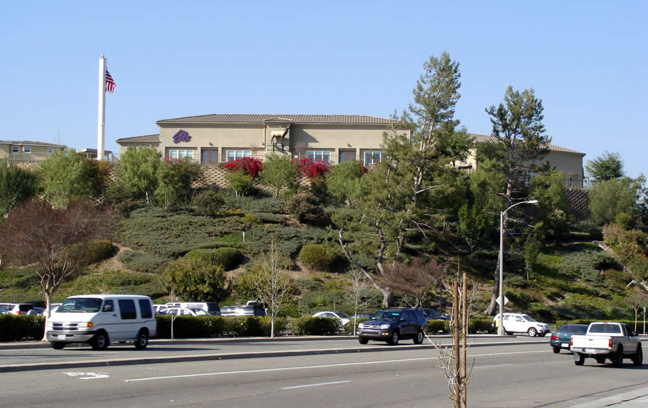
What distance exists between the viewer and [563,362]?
2202 centimetres

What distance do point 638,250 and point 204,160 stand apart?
1785 inches

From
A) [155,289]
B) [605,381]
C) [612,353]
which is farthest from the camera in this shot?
[155,289]

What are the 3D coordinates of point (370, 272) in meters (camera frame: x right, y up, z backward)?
(3.77, -5.58, -53.00)

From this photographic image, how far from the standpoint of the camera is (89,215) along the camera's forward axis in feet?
106

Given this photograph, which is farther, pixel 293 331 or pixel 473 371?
pixel 293 331

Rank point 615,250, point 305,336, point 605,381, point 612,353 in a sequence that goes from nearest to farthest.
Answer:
point 605,381 < point 612,353 < point 305,336 < point 615,250

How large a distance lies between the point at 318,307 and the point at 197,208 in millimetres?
20416

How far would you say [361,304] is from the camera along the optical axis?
45688 millimetres

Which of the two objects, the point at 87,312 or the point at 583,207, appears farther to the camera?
the point at 583,207

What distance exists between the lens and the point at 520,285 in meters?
55.2

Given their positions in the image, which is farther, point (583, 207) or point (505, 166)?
point (583, 207)

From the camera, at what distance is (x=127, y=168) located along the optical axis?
62.1 meters

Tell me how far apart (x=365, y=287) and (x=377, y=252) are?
4.57 metres

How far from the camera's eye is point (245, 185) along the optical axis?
64812 mm

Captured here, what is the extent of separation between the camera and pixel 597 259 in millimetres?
59406

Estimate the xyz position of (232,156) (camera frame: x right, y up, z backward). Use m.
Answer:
(-10.23, 5.32, -73.25)

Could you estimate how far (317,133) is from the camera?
7406 centimetres

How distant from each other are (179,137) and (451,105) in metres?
34.5

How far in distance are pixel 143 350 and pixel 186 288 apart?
2266 centimetres

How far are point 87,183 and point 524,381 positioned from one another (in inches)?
2100

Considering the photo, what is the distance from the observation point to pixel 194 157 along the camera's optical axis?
72688mm

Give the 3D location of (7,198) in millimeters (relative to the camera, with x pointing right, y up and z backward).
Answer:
(-27499, 507, -56625)
